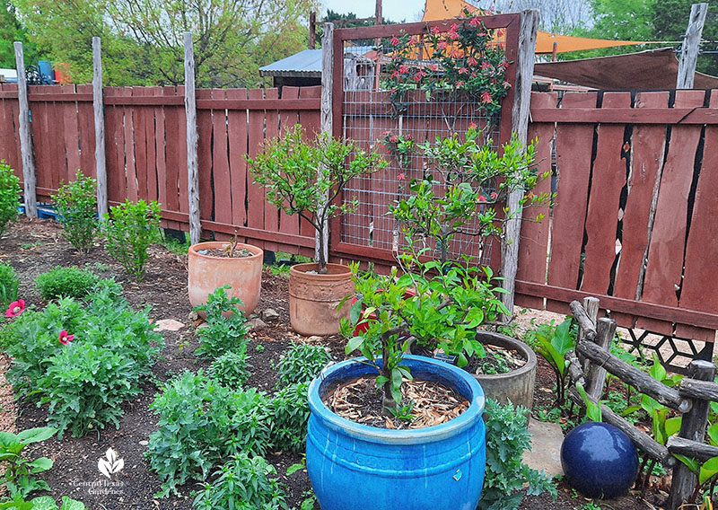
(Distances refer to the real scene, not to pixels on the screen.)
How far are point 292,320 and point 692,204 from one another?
2.97 m

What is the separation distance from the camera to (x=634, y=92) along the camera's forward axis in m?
3.52

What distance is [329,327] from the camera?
13.4 ft

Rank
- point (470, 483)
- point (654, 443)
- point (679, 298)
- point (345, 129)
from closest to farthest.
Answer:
point (470, 483) → point (654, 443) → point (679, 298) → point (345, 129)

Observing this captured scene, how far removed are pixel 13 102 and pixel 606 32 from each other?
23053 mm

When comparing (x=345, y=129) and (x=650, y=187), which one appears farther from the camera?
(x=345, y=129)

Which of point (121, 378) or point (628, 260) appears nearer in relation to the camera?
point (121, 378)

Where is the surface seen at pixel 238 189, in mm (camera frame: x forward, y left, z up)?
(5711, 1313, 718)

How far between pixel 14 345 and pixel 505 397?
2.81 m

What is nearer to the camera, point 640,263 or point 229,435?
point 229,435

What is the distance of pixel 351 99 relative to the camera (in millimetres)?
4715

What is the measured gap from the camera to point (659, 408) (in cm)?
288

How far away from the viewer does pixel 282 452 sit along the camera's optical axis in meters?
2.73

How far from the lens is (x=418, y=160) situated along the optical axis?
4395mm

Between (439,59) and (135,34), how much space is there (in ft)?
41.0

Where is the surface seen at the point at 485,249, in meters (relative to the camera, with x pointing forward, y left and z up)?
(4.19, -1.01, 0.05)

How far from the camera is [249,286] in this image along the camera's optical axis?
430cm

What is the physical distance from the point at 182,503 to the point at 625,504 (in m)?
2.06

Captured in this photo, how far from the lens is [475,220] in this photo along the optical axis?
4.19 metres

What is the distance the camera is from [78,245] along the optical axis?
5957mm

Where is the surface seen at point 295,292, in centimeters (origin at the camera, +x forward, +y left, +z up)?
(411, 50, -29)

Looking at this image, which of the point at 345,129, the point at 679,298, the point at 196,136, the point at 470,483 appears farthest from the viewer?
the point at 196,136

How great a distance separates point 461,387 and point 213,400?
1.18m
